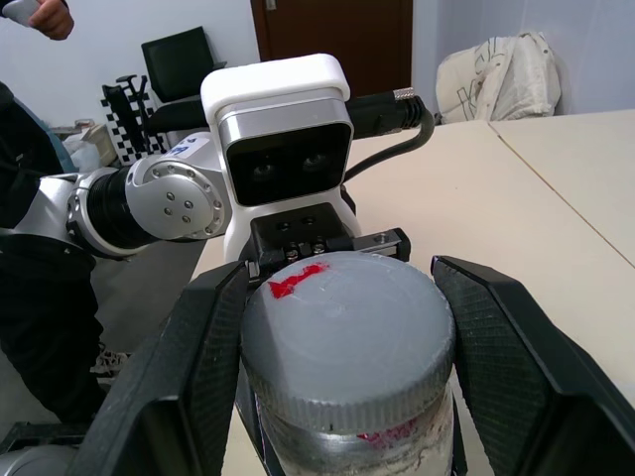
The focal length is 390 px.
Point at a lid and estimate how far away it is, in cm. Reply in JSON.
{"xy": [347, 336], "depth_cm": 8.1}
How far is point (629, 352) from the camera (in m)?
0.274
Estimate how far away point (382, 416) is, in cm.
7.1
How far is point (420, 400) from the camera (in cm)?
7.4
